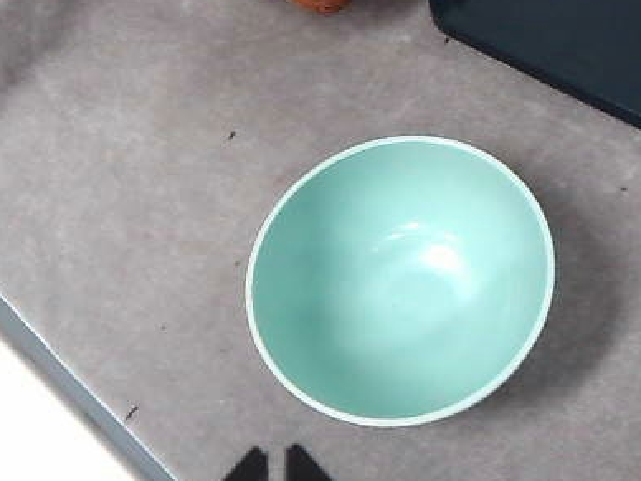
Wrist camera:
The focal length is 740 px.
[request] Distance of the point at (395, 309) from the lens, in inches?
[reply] 13.4 in
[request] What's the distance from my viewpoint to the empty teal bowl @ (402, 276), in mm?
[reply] 346 mm
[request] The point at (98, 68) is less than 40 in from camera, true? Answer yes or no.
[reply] yes
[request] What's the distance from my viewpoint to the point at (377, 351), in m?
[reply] 0.333 m
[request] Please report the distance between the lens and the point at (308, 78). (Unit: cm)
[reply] 41.0 cm
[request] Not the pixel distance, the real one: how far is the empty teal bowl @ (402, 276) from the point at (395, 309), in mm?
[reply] 16 mm
